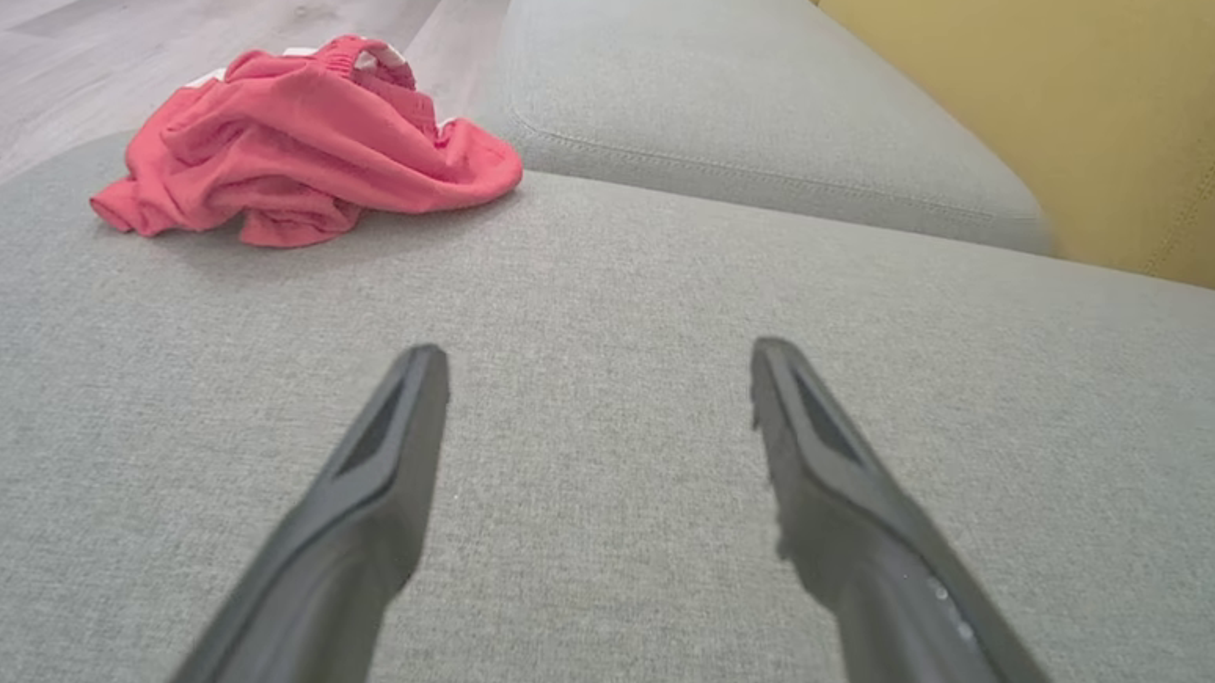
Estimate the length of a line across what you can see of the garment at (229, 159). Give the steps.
True size ≈ 17.7 cm
Opposite edges: (99, 191), (433, 111)
Apparent size = sqrt((433 - 99)^2 + (191 - 111)^2) = 343 px
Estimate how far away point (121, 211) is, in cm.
33.9
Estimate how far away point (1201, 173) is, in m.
0.643
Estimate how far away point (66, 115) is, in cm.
122.0
